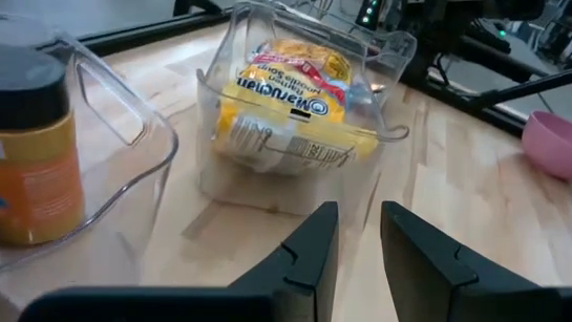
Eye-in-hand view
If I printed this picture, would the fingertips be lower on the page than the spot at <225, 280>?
no
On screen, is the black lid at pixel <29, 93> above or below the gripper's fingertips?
above
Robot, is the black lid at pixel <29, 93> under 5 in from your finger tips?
no
